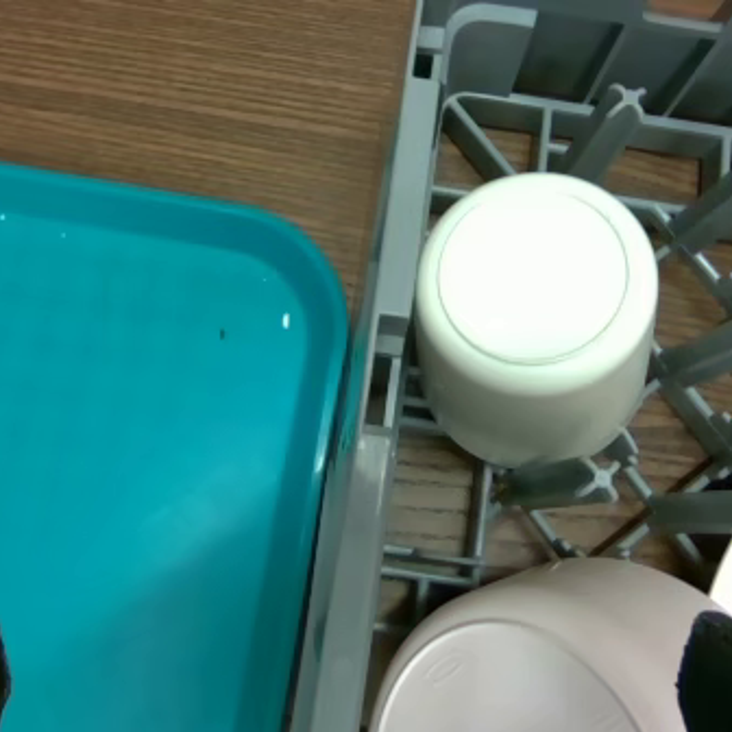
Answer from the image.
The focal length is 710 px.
1. how far is the rack located at column 377, row 438 off the gripper centerline, left or right (centimetres)? Answer in JSON. Count right as positive.
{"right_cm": 0.8}
2. What forward advance puts the fingertips level with the rack located at column 377, row 438 (centimetres)? Answer in JSON.
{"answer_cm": 7.4}
